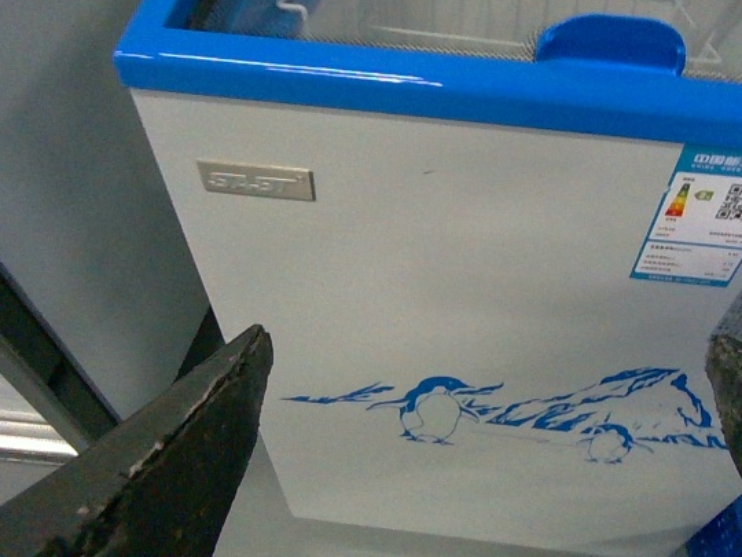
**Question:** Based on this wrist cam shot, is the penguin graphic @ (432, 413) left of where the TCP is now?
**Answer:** yep

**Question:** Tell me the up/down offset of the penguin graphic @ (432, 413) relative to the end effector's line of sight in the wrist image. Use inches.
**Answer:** down: 12.9 inches

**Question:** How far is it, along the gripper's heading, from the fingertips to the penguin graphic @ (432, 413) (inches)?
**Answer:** 11.0 inches

